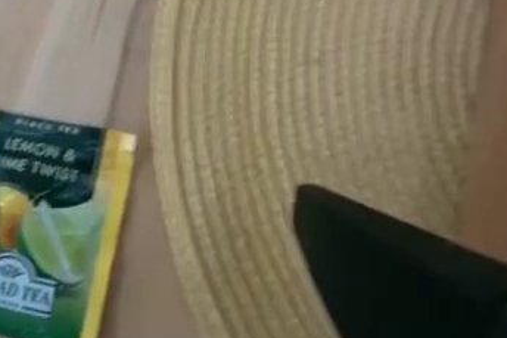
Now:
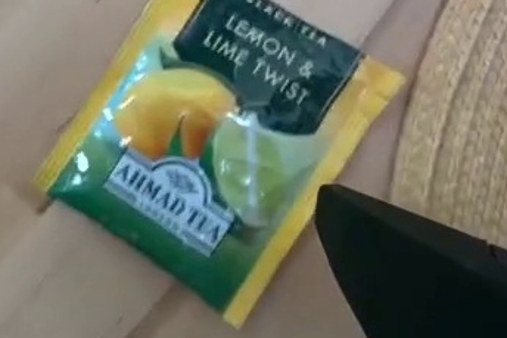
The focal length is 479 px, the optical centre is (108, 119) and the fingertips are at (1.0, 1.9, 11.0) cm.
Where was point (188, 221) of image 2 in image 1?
[23, 297]
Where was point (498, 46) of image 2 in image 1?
[189, 88]
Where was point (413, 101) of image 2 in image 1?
[152, 148]
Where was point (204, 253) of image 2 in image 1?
[44, 316]
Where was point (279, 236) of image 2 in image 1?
[96, 283]
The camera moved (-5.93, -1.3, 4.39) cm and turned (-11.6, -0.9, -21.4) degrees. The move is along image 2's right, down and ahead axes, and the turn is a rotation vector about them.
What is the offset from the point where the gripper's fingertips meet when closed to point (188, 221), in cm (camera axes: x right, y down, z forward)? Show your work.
In image 1: (23, 297)
Lens distortion: small
With the camera's turn undone = (23, 297) rotated by (11.6, 0.9, 21.4) degrees = (-5, 156)
Parallax in x = -5 - 188 = -193 px
Pixels from centre = -5 - 108 = -113 px
Depth = (focal length * move right - pixels from centre * move ahead) / parallax = (479 * (-5.93) - (-113) * 4.39) / (-193) = (-2840.47 - (-496.07)) / (-193) = -2344.4 / (-193) = 12.1 cm
Right of the camera = (x - centre x) * depth / focal length = (188 - 108) * 12.1 / 479 = 2.0 cm
Down from the camera = (y - centre y) * depth / focal length = (221 - 119) * 12.1 / 479 = 2.6 cm
Offset = (right, down, depth) - fingertips = (2.0, 2.6, 12.1) - (1.0, 1.9, 11.0) = (1.0, 0.7, 1.1) cm
Between the fingers? maybe
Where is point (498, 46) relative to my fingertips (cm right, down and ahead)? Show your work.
In image 1: (189, 88)
Lens distortion: small
With the camera's turn undone = (189, 88) rotated by (11.6, 0.9, 21.4) degrees = (223, 25)
Parallax in x = 223 - 498 = -275 px
Pixels from centre = 223 - 108 = 115 px
Depth = (focal length * move right - pixels from centre * move ahead) / parallax = (479 * (-5.93) - 115 * 4.39) / (-275) = (-2840.47 - 504.85) / (-275) = -3345.32 / (-275) = 12.2 cm
Right of the camera: about 10.1 cm
Down from the camera: about -1.9 cm
Offset = (right, down, depth) - fingertips = (10.1, -1.9, 12.2) - (1.0, 1.9, 11.0) = (9.1, -3.8, 1.2) cm
Between the fingers? no
